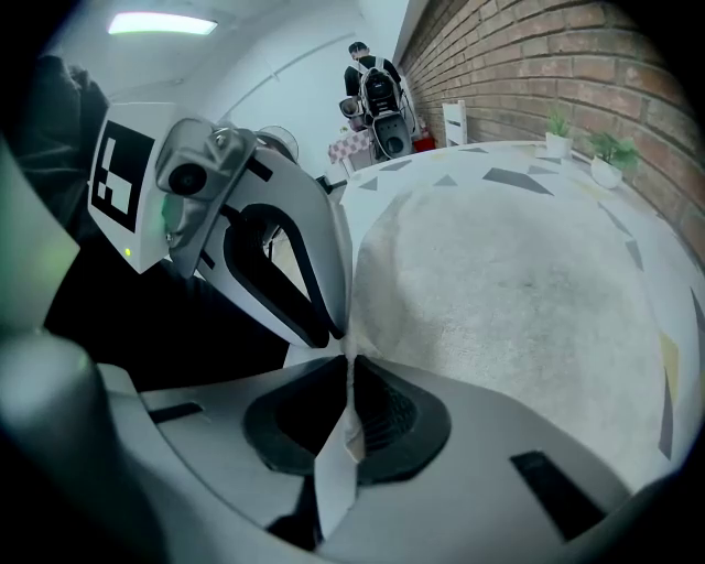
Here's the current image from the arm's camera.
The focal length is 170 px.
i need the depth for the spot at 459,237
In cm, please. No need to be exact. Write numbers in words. Fourteen centimetres.
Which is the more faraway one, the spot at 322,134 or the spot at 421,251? The spot at 322,134.
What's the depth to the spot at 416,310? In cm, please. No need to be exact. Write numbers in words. Thirteen centimetres.
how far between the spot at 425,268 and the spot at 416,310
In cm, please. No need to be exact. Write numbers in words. Four centimetres.
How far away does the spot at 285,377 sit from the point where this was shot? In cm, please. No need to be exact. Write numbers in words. Seven centimetres.
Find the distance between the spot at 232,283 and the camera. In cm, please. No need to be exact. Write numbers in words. Nine centimetres.
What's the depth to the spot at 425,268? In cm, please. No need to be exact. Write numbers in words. Fourteen centimetres.
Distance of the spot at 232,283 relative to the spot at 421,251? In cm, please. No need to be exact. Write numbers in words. Sixteen centimetres.
